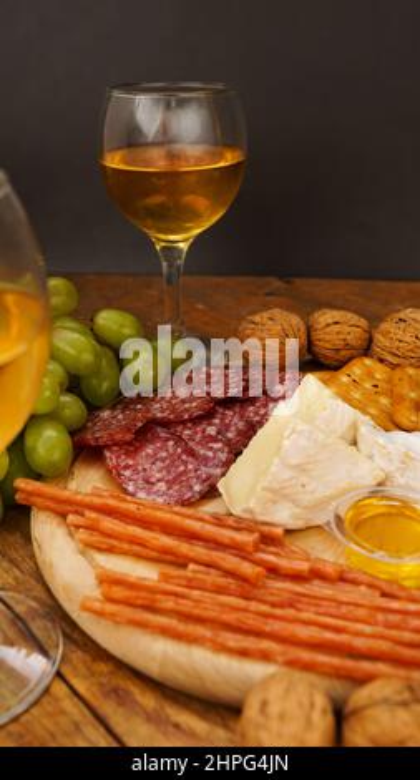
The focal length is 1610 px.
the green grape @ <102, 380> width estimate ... 2.0 cm.
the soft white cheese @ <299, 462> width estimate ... 5.0 cm.
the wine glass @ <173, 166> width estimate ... 7.8 cm.
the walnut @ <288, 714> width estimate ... 3.6 cm.
